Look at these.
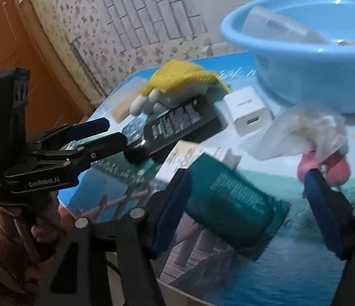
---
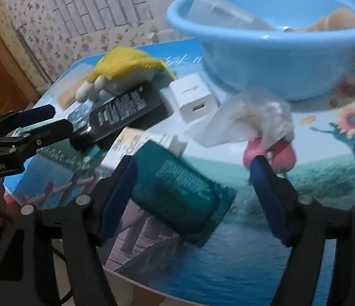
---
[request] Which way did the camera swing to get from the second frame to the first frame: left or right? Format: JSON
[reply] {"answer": "left"}
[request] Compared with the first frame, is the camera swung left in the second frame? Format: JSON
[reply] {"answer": "no"}
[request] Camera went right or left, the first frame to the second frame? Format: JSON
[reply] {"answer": "right"}
